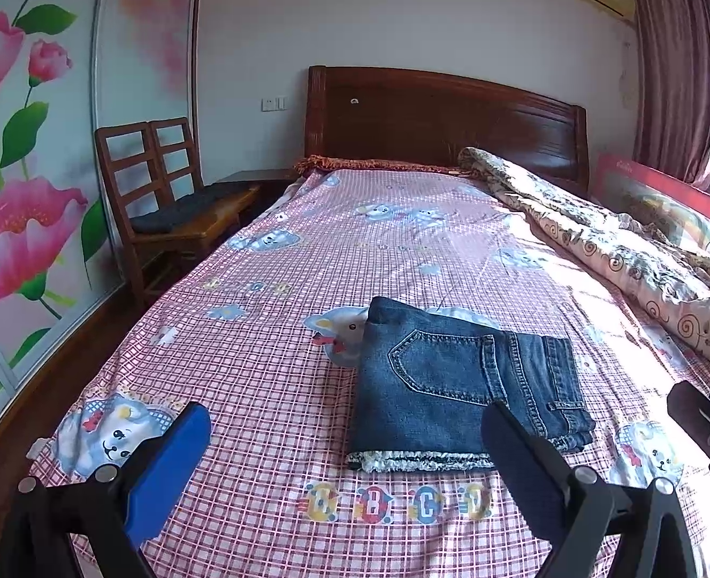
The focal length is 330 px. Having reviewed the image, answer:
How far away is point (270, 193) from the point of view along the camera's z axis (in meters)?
1.60

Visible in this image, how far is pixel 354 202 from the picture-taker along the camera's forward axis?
3.619 ft

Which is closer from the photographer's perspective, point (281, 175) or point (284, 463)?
point (284, 463)

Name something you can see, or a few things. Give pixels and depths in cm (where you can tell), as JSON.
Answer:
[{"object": "dark wooden headboard", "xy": [446, 121], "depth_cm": 170.5}, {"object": "pink checked bedsheet", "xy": [264, 341], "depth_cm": 44.9}, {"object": "crumpled floral quilt", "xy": [639, 261]}]

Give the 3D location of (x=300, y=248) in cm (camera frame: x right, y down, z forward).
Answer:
(-12.7, -9.5, 76.2)

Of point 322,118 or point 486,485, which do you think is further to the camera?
point 322,118

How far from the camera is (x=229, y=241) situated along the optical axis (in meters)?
0.79

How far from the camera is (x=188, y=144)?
4.796 ft

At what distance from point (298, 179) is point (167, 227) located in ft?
2.18

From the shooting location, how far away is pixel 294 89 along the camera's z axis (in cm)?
173.1

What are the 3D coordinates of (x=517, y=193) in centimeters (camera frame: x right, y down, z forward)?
(65.9, -39.7, 119.2)

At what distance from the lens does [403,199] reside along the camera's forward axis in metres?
1.15

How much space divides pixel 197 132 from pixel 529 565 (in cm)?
245.3

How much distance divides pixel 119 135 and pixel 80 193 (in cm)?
34.0

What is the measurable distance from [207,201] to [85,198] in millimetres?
593

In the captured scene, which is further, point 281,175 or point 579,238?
point 281,175

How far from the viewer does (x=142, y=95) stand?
4.111 feet

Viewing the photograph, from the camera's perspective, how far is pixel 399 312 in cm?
44.1
